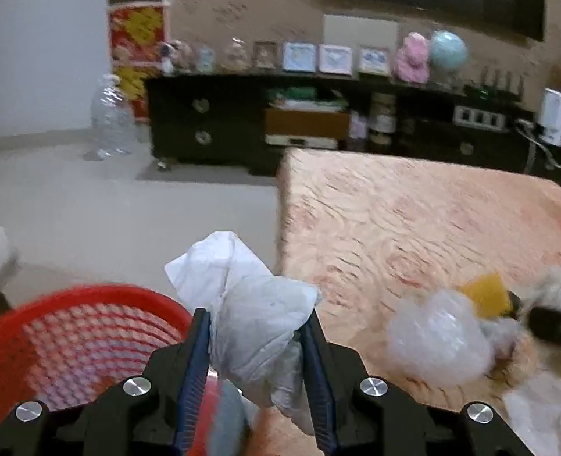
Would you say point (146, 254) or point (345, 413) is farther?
point (146, 254)

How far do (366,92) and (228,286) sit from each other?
1.570m

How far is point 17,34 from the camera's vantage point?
1.582 meters

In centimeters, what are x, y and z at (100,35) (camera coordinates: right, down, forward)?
(-98.5, -108.7, 162.1)

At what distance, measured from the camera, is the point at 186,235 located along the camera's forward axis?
116.4cm

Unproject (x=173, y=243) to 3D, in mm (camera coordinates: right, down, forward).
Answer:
(-342, 49, 1119)

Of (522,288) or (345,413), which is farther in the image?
(522,288)

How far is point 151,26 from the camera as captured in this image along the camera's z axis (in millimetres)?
1579

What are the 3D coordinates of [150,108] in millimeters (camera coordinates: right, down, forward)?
(-543, -509, 1394)

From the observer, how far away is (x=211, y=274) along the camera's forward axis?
129 millimetres

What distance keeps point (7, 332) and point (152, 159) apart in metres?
1.598

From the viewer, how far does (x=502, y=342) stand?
0.788 feet

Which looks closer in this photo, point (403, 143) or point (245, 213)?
point (245, 213)

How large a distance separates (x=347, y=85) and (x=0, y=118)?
2.327 m

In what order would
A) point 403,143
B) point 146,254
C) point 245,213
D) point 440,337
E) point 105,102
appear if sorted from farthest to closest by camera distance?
point 105,102 → point 403,143 → point 245,213 → point 146,254 → point 440,337

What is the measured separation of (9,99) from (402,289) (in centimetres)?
262.4

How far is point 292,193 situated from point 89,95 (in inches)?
73.51

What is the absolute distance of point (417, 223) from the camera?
0.495 metres

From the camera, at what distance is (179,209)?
4.265ft

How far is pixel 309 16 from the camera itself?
5.104ft

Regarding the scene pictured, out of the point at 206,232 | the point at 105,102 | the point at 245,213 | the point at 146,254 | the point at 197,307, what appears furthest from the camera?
the point at 105,102

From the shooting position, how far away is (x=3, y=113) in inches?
74.05

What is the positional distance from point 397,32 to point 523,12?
743 mm
